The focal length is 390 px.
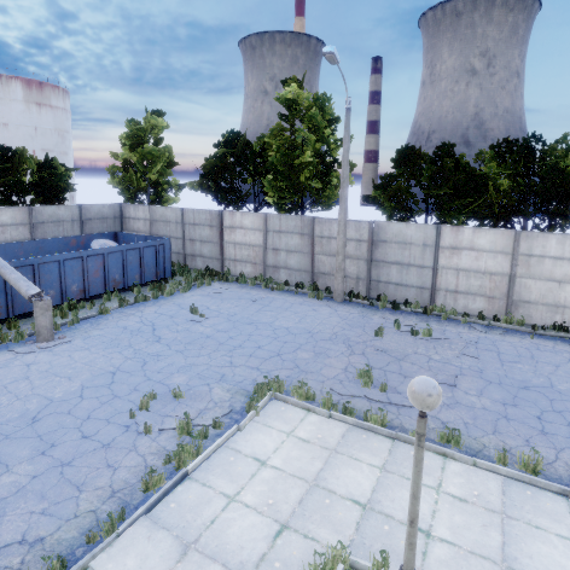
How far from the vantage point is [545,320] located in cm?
1520

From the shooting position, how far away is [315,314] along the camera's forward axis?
1617 cm

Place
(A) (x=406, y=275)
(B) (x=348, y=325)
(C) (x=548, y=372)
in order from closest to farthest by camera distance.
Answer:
(C) (x=548, y=372), (B) (x=348, y=325), (A) (x=406, y=275)

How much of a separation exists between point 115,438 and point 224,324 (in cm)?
683

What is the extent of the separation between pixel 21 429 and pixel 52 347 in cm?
447

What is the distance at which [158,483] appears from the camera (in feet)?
23.2

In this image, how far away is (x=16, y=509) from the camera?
6.63 m

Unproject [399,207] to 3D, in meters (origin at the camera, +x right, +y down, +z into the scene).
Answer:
(6.04, -4.19, 20.10)

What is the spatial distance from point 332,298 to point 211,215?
8.68 m

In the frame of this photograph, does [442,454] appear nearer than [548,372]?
Yes

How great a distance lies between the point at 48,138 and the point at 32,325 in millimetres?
45559

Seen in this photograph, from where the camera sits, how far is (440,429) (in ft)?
29.3

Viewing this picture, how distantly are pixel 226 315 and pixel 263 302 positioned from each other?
234cm

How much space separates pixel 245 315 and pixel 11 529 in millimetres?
10196

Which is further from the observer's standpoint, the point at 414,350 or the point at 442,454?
the point at 414,350

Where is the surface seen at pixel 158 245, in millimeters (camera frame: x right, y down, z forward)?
(-6494, -2098, 19819)

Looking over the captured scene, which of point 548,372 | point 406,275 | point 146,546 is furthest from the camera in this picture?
point 406,275

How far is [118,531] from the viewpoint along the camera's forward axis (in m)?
6.10

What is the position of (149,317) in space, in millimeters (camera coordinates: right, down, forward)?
(-5334, 1186, 15395)

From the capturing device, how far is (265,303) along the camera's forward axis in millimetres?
17426

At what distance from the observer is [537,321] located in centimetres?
1532

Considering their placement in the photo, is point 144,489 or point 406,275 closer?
point 144,489

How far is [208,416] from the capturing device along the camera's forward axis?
9.17 metres
